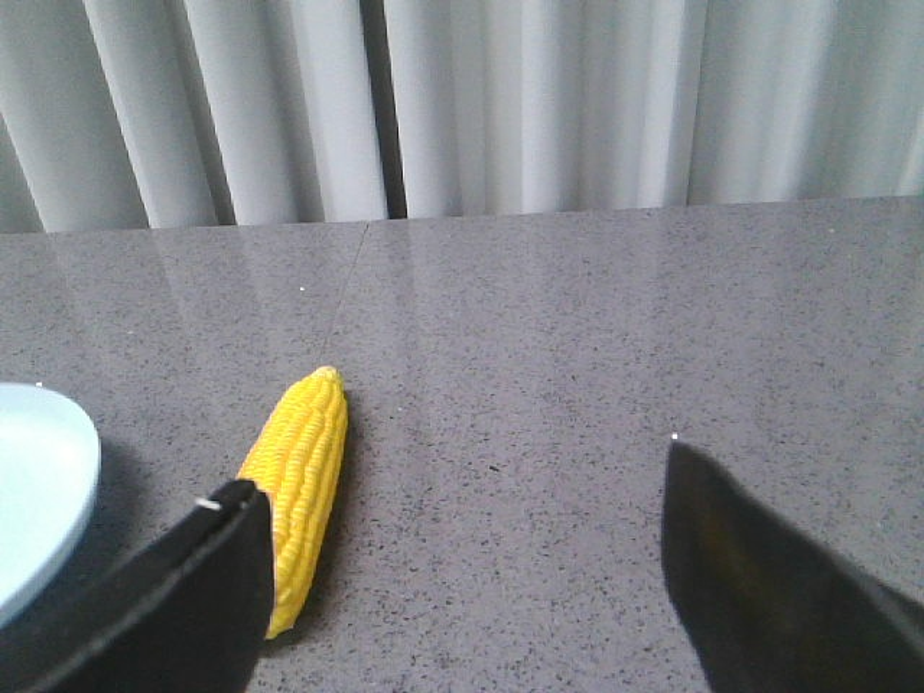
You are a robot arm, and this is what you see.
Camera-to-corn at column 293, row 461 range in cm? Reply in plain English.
The distance from the camera to the corn at column 293, row 461 is 34.5cm.
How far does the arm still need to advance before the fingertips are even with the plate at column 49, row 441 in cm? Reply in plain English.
The forward offset of the plate at column 49, row 441 from the gripper's fingertips along the gripper's axis is 27.1cm.
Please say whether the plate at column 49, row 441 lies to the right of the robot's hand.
No
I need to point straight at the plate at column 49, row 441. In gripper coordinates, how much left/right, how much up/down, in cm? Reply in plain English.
Aligning the claw with the plate at column 49, row 441 in the tool frame takes 24.4cm left and 13.7cm down.
